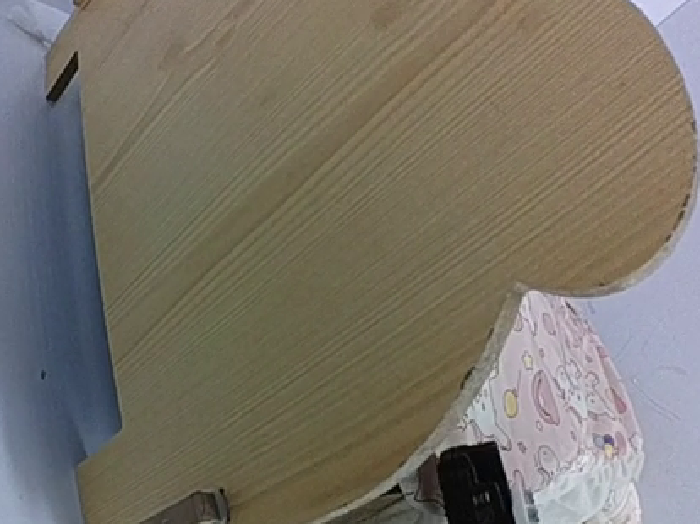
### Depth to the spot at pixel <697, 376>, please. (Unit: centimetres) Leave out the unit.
73.6

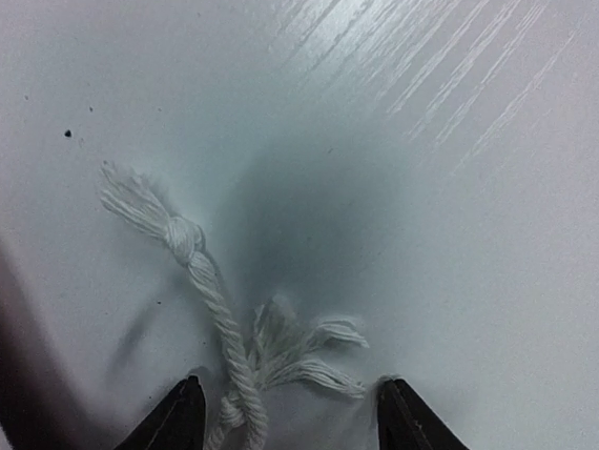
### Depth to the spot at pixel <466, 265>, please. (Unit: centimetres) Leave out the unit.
8.4

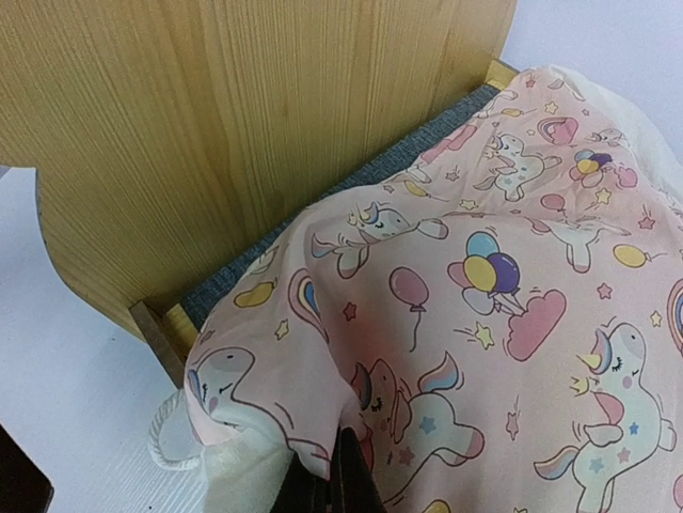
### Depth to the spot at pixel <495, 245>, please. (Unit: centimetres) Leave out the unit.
12.8

